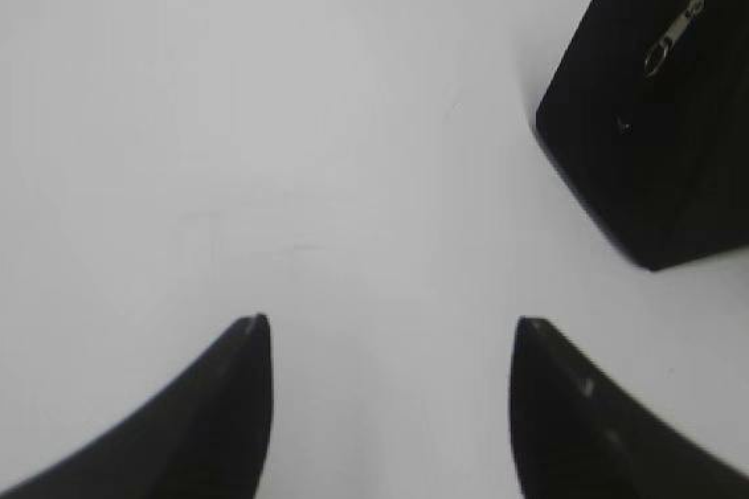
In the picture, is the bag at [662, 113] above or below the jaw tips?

Above.

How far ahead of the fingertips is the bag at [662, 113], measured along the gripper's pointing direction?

0.254 metres.

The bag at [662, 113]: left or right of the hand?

Right.

